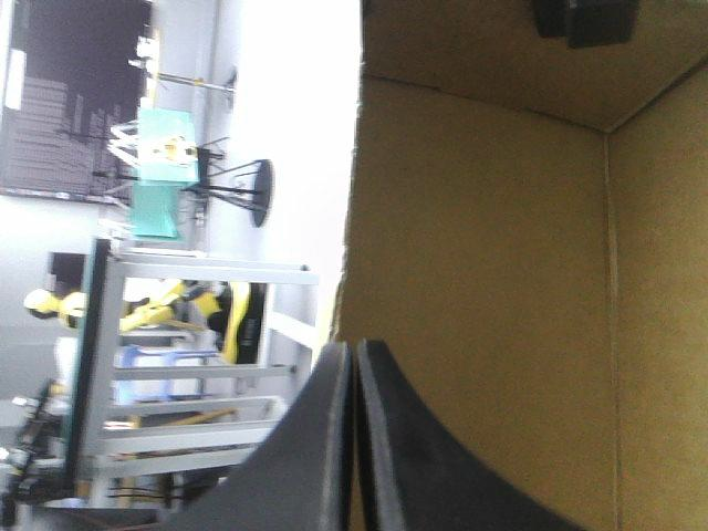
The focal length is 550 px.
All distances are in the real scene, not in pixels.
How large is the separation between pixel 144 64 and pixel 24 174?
1287 mm

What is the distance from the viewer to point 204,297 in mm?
3366

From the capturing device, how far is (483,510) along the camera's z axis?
6.1 centimetres

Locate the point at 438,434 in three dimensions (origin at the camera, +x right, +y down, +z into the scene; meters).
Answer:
(0.013, 0.029, 0.080)

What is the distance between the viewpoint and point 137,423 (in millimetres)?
2611

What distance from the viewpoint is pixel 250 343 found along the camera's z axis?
313.9cm

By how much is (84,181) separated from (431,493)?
499.4 centimetres

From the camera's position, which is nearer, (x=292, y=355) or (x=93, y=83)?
(x=292, y=355)

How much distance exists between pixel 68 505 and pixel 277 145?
2.166 m

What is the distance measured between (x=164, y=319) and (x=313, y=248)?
1.153 metres

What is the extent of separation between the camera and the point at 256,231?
361.3 cm

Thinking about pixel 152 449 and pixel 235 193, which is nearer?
pixel 152 449

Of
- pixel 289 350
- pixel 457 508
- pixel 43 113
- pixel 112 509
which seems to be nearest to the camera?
pixel 457 508

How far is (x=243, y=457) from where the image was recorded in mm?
2035

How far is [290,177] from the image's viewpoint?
121.50 inches

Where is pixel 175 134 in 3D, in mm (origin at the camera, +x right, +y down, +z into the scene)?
(-1038, -619, 3274)

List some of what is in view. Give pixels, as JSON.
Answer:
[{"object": "brown wall", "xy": [487, 278]}]

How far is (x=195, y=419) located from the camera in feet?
8.876
